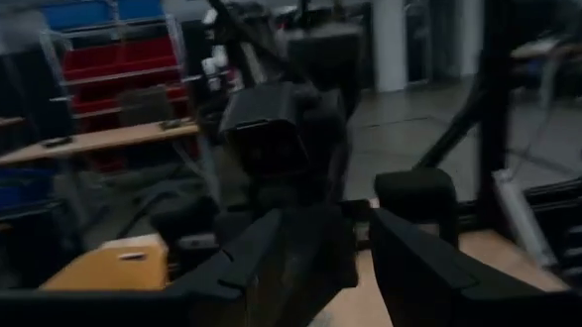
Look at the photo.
Input: Estimate the camera's range to point (8, 171). (Unit: cm) Round it.
Output: ~291 centimetres.
Input: Find the distance between point (226, 134) and point (8, 171). (Unit: cm) Round it.
Output: ~372 centimetres.
Input: When you look at this photo, can you tell me which of the two, point (226, 134) or point (398, 303), is positioned farther away from the camera that took it?
Output: Point (226, 134).
Input: which of point (555, 135) and point (522, 97) does the camera see from farther away
Output: Point (522, 97).
Input: Less than 100 centimetres from the camera: is that where point (165, 6) is?
Output: Nope.
Input: Say the depth of point (79, 170). (Unit: cm) Round it.
Output: ~318 centimetres.
